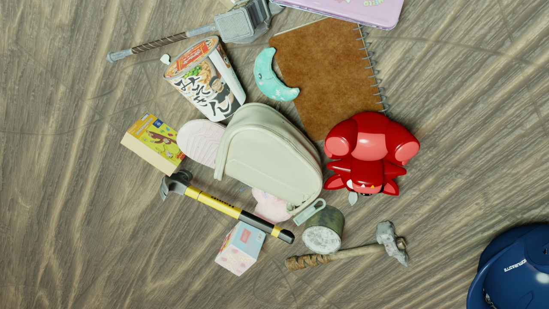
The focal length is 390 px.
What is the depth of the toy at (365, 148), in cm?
73.1
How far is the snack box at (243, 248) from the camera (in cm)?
100.7
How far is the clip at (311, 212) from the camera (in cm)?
79.4
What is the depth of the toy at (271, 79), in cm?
73.2
